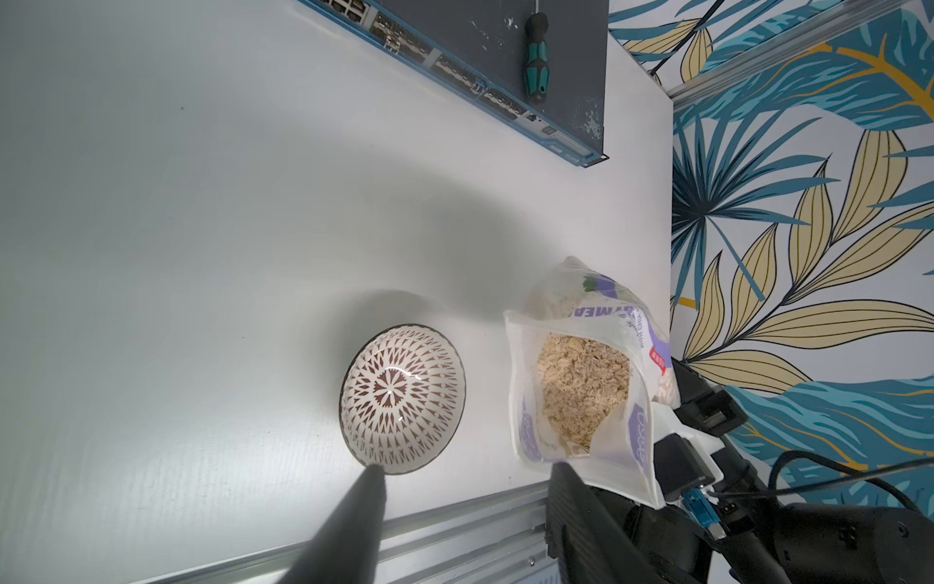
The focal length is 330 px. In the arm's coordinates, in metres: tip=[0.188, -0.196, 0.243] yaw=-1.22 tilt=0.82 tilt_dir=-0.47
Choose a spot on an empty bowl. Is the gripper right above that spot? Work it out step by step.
Empty bowl: pixel (402, 399)
Where the gripper would land: (298, 367)
Offset right in the image ≈ 0.087 m
Offset up in the image ≈ -0.035 m
Image right, in the arm's axes = (cos(yaw), sin(yaw)) = (cos(-1.22), sin(-1.22)) = (0.344, -0.939)
Image up, in the arm's axes = (-sin(yaw), cos(yaw)) = (0.939, 0.344)
Move = offset right × image right + offset up × image up = 0.087 × (0.344, -0.939) + (-0.035) × (0.939, 0.344) = (-0.003, -0.094) m
Goal = tip + move = (0.188, -0.196) + (-0.003, -0.094) = (0.185, -0.290) m
Length of the move = √((-0.003)² + (-0.094)²) = 0.094 m
Lined up (within 0.02 m)? 0.094 ≥ 0.02, so no
